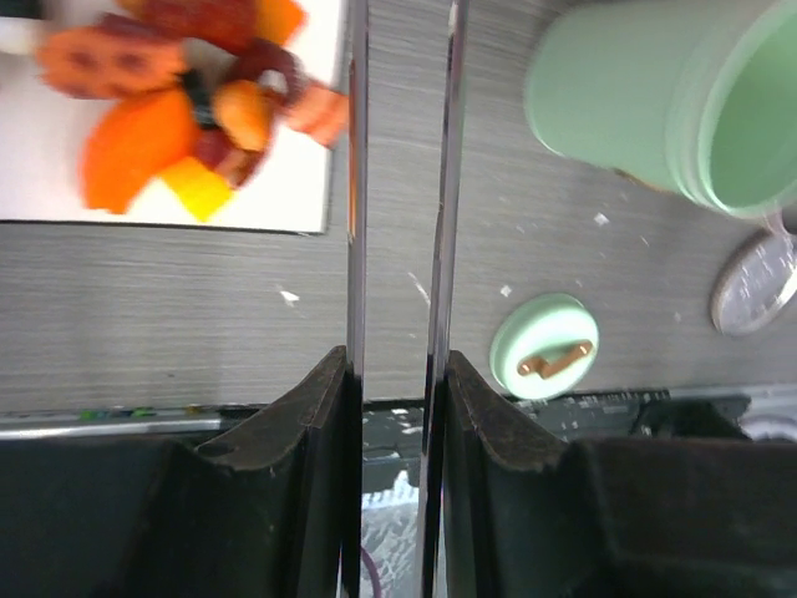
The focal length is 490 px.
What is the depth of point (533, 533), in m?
0.046
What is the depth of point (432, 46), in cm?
32.0
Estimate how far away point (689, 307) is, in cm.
53.4
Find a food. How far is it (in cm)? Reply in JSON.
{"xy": [147, 131], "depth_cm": 25.6}
